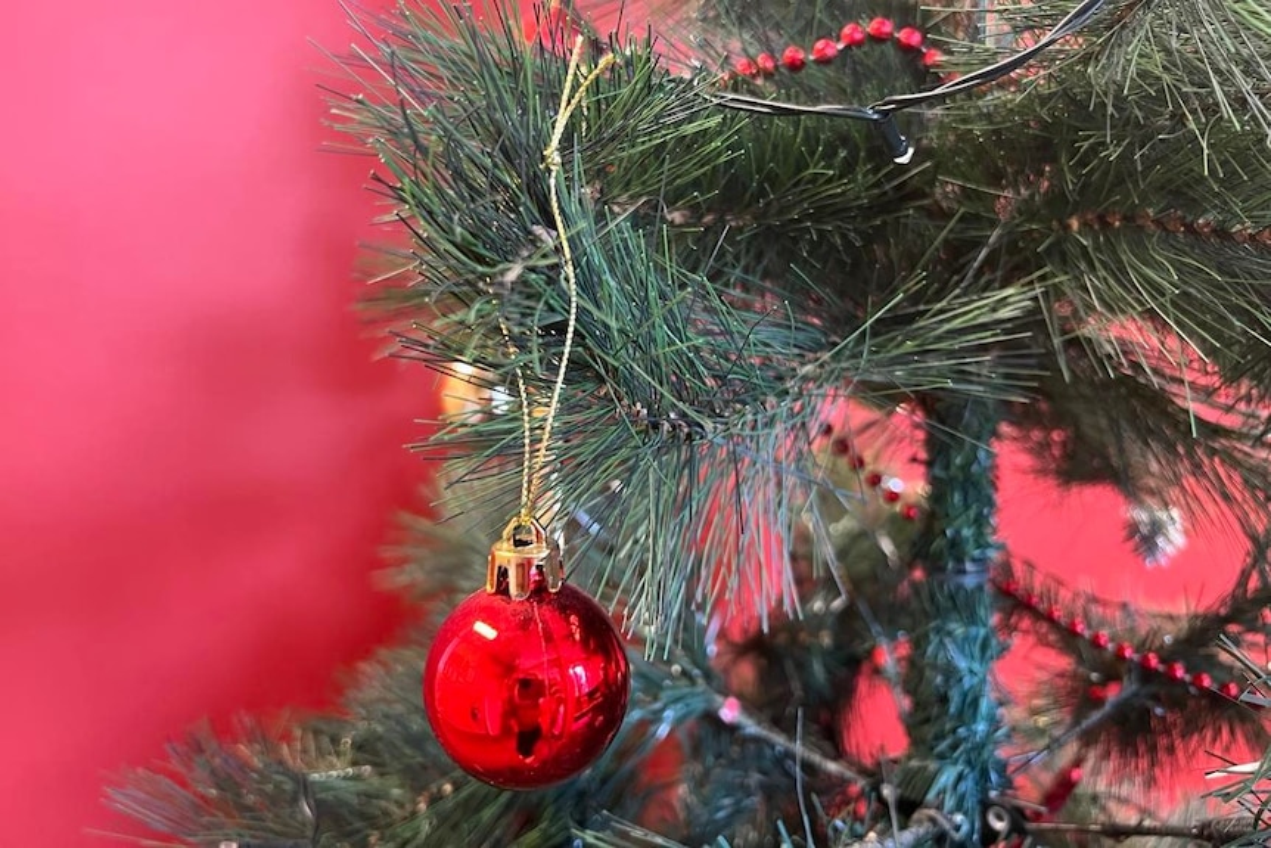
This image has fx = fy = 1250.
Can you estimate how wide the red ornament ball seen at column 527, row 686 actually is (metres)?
0.041 metres
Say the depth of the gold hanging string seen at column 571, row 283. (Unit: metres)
0.210 metres
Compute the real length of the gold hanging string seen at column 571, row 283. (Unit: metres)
0.086 metres
